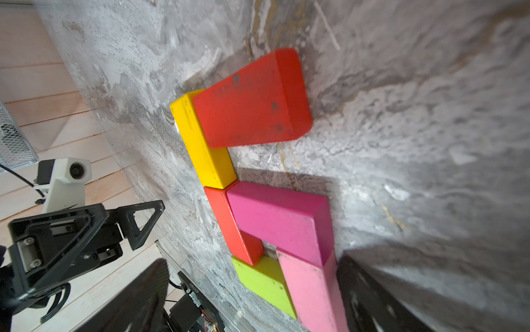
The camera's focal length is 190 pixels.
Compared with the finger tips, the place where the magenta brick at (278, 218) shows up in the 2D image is higher.
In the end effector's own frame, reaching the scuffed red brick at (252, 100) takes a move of 1 millimetre left, 76 millimetres up and 14 millimetres forward.
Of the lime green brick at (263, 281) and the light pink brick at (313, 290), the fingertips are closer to the light pink brick.
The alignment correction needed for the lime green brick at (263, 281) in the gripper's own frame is 6 millimetres right and 49 millimetres down.
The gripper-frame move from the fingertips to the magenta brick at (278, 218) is 11 millimetres right, 22 millimetres up and 11 millimetres forward.
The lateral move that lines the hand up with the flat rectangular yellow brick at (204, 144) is 32 millimetres left.
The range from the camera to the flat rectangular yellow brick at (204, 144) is 116 millimetres.
